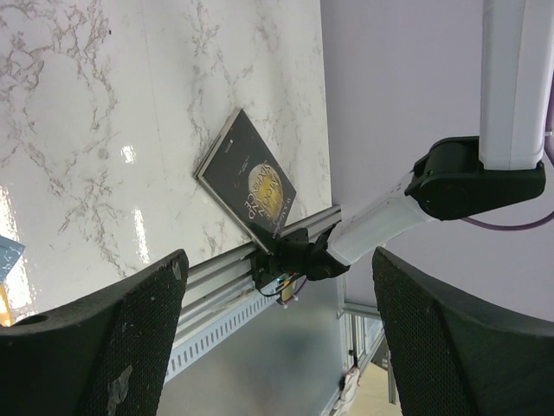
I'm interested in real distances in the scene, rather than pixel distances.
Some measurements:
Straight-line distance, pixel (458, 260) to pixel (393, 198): 47 centimeters.
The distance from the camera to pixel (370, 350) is 118 centimeters.
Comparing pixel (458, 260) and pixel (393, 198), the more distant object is pixel (458, 260).
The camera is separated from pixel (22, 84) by 31 centimeters.
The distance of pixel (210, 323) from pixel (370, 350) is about 84 centimeters.
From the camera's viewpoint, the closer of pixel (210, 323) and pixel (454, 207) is pixel (454, 207).
